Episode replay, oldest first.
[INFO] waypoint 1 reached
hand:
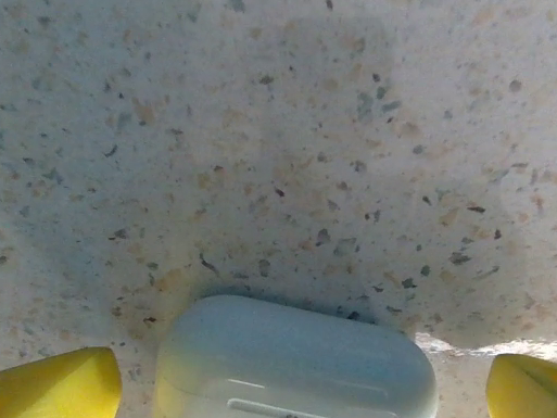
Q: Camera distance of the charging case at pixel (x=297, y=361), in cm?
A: 8.0 centimeters
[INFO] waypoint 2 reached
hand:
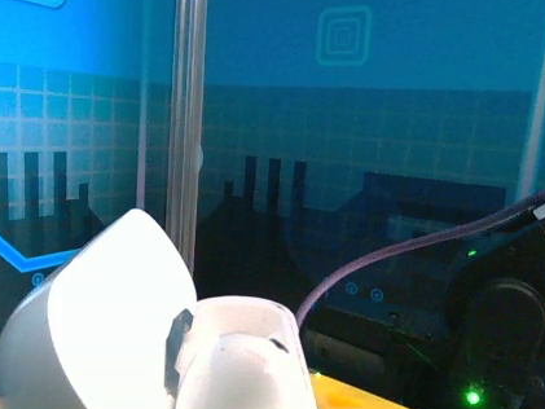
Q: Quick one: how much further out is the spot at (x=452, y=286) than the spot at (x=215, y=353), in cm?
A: 19.4 centimeters
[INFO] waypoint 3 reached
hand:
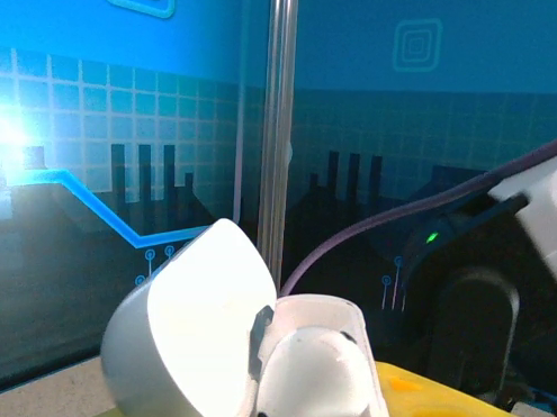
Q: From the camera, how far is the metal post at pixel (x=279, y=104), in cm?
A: 82.4 centimeters
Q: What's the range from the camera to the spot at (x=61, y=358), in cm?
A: 61.0 centimeters
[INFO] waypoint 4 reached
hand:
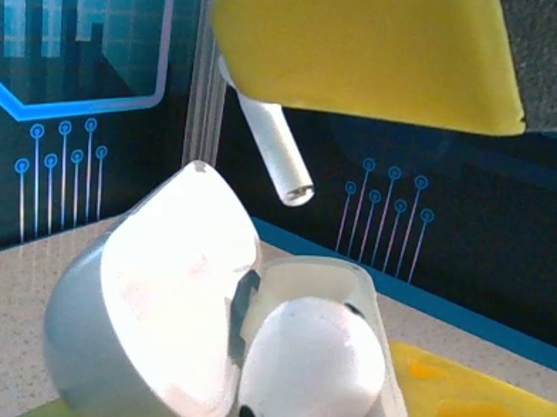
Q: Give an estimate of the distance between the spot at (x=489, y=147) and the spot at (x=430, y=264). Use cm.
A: 16.7 centimeters
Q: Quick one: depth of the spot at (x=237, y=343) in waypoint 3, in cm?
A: 7.1 centimeters
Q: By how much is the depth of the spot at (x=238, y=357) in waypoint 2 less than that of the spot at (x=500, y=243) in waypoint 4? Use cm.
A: 57.1 centimeters
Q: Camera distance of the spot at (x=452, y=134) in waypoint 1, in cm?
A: 8.3 centimeters
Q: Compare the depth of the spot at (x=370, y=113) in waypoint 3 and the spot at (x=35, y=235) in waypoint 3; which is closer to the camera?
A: The spot at (x=35, y=235) in waypoint 3
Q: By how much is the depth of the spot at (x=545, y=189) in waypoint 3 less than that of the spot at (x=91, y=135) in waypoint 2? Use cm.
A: 52.2 centimeters
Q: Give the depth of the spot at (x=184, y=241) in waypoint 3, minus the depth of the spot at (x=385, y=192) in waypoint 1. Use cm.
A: 65.7 centimeters
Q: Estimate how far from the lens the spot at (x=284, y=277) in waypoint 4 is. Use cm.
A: 8.8 centimeters
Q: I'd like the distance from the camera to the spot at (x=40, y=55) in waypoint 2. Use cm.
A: 61.2 centimeters
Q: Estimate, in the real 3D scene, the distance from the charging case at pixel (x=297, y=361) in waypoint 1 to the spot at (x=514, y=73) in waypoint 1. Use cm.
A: 6.9 centimeters
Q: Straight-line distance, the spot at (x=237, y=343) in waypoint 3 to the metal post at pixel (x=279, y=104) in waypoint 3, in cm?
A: 78.3 centimeters
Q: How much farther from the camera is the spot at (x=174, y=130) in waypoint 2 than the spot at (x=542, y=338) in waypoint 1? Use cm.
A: 72.8 centimeters
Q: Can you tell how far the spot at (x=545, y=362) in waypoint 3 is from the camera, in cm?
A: 58.5 centimeters
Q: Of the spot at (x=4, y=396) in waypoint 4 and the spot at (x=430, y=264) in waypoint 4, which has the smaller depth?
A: The spot at (x=4, y=396) in waypoint 4
